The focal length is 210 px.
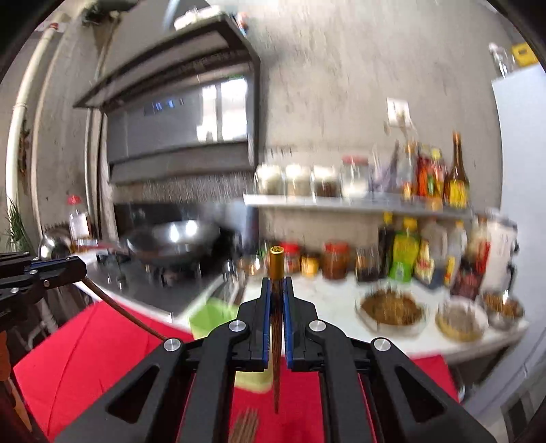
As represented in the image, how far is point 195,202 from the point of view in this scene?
2.785 ft

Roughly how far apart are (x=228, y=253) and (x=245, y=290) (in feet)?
0.85

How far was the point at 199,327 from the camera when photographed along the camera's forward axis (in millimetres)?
314

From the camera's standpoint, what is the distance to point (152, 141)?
75.6 centimetres

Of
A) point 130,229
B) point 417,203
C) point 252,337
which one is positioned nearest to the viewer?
point 252,337

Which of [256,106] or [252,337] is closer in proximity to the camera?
[252,337]

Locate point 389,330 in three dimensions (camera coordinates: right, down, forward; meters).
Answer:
(0.276, 0.236, 0.416)

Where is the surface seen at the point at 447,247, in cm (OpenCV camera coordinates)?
(59.7, 5.2, 55.1)

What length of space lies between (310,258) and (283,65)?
0.74 m

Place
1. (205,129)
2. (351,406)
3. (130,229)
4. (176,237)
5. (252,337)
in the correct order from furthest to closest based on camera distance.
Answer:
(130,229) → (176,237) → (205,129) → (252,337) → (351,406)

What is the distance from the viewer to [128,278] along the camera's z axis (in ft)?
2.15

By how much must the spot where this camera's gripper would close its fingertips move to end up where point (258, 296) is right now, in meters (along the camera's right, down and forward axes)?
(-0.055, 0.160, 0.500)

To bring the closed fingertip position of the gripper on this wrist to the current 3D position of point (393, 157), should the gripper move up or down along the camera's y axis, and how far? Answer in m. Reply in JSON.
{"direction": "up", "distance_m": 0.259}

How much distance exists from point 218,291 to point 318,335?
2.050 ft

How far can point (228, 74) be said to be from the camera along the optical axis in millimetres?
594

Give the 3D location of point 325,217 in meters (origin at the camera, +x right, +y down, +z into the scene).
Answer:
(0.180, -0.056, 0.742)

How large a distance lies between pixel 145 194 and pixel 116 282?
48.1cm

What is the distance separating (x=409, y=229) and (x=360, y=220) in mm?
186

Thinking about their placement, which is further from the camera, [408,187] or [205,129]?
[205,129]

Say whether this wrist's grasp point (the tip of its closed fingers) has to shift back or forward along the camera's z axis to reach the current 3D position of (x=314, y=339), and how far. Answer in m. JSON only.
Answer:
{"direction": "back", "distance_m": 0.055}

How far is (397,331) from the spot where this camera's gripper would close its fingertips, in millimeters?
455

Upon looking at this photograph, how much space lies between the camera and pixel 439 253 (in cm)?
56.7

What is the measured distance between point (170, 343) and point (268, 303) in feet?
0.17

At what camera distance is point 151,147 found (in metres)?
0.77

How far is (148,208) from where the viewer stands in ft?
3.03

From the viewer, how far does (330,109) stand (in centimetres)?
62.9

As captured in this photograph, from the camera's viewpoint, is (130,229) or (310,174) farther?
(130,229)
